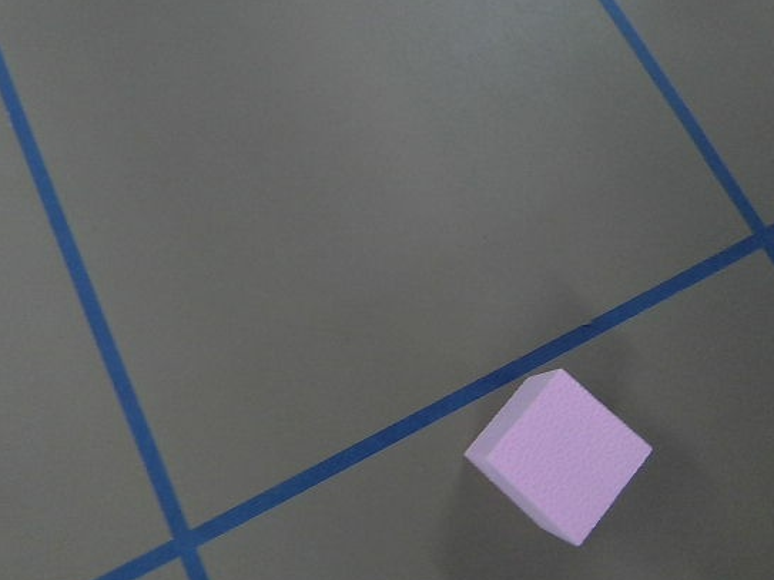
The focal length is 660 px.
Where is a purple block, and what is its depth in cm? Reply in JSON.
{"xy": [555, 449], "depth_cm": 34.0}
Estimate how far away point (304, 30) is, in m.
0.477
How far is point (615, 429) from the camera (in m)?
0.343
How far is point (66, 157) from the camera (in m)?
0.446
